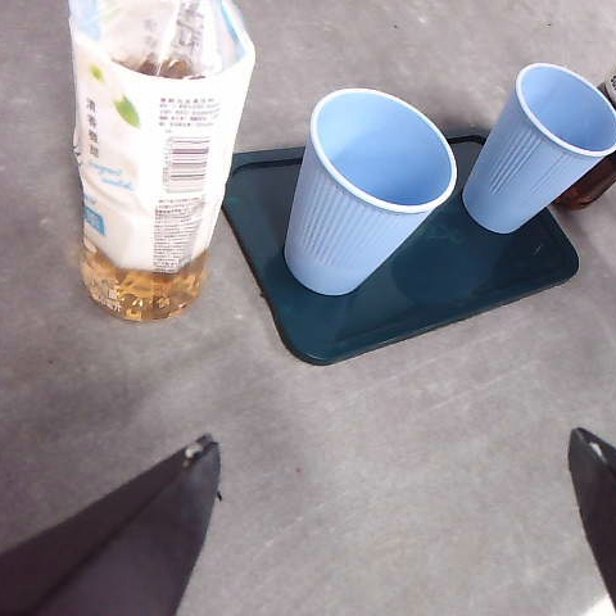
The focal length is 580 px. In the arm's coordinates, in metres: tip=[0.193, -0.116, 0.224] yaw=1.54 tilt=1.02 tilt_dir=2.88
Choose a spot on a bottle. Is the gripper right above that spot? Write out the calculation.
Bottle: pixel (162, 64)
Where the gripper would land: (255, 606)
Offset right in the picture ≈ -0.075 m
Offset up in the picture ≈ 0.134 m
Picture right, in the arm's axes = (cos(yaw), sin(yaw)) = (cos(1.54), sin(1.54)) = (0.031, 1.000)
Picture up, in the arm's axes = (-sin(yaw), cos(yaw)) = (-1.000, 0.031)
Move = offset right × picture right + offset up × picture up = -0.075 × (0.031, 1.000) + 0.134 × (-1.000, 0.031) = (-0.136, -0.071) m
New position = tip + move = (0.193, -0.116) + (-0.136, -0.071) = (0.057, -0.187) m
Length of the move = √((-0.136)² + (-0.071)²) = 0.153 m
Lined up (within 0.02 m)? 0.153 ≥ 0.02, so no
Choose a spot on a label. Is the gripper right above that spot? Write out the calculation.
Label: pixel (153, 135)
Where the gripper would land: (255, 606)
Offset right in the picture ≈ -0.077 m
Offset up in the picture ≈ 0.128 m
Picture right, in the arm's axes = (cos(yaw), sin(yaw)) = (cos(1.54), sin(1.54)) = (0.031, 1.000)
Picture up, in the arm's axes = (-sin(yaw), cos(yaw)) = (-1.000, 0.031)
Move = offset right × picture right + offset up × picture up = -0.077 × (0.031, 1.000) + 0.128 × (-1.000, 0.031) = (-0.130, -0.073) m
New position = tip + move = (0.193, -0.116) + (-0.130, -0.073) = (0.063, -0.189) m
Length of the move = √((-0.130)² + (-0.073)²) = 0.149 m
Lined up (within 0.02 m)? 0.149 ≥ 0.02, so no
